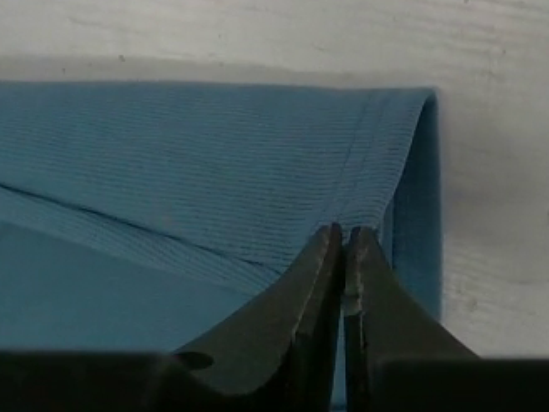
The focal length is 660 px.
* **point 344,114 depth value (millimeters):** 189
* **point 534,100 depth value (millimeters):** 183
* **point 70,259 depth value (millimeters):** 255
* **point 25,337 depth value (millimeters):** 275
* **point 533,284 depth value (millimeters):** 195
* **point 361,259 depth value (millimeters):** 119
